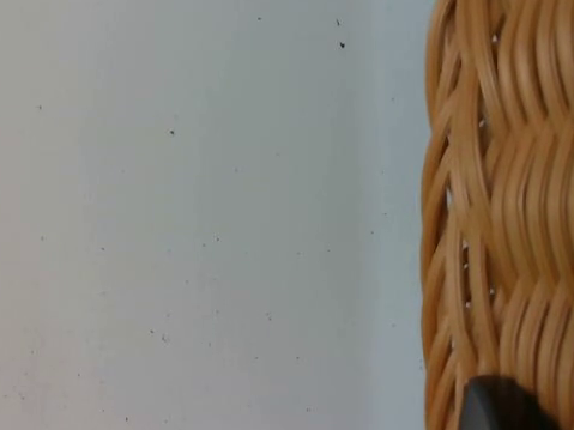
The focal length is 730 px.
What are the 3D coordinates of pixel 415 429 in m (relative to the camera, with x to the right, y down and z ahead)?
(0.061, 0.102, 0.350)

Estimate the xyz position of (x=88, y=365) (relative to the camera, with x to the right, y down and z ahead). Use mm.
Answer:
(-75, 57, 276)

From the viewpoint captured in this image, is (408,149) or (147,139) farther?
(408,149)

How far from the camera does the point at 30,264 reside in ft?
0.881

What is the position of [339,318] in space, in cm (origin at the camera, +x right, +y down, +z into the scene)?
(2.4, 4.7, 33.3)

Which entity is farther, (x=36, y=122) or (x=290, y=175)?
(x=290, y=175)

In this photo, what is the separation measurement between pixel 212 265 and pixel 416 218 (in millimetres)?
110

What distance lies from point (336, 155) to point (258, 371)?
0.341ft

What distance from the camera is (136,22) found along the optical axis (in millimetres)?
294

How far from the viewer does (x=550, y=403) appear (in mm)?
102

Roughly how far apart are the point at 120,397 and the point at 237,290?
64mm

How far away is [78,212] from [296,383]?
0.119 metres

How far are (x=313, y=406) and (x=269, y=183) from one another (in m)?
0.100

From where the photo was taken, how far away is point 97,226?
0.281 metres

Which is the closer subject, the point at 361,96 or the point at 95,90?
the point at 95,90

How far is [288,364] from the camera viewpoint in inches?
12.54

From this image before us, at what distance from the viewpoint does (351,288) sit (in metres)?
0.337

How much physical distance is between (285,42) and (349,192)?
0.074m

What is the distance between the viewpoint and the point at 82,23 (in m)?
0.284

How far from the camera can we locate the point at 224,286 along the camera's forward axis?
30.6 cm

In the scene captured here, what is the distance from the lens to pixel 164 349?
0.957 feet
